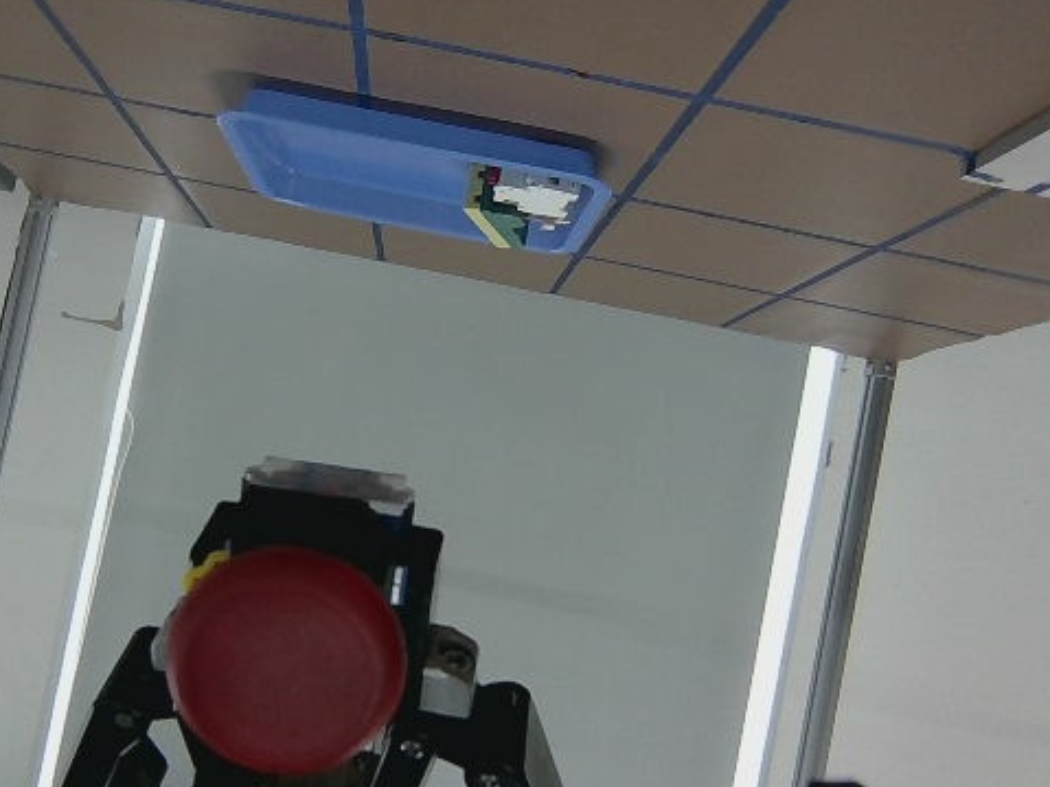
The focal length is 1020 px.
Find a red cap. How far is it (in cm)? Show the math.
Location: (286, 645)
Edges: (204, 742), (367, 579)
Size in the image = sqrt((367 - 204)**2 + (742 - 579)**2) = 231 px
True size ~ 3.7 cm
Depth = focal length * true size / size in the image = 1020 * 3.7 / 231 = 16.3 cm
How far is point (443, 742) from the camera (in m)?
0.236
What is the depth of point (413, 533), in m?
0.216
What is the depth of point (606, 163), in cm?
86.1
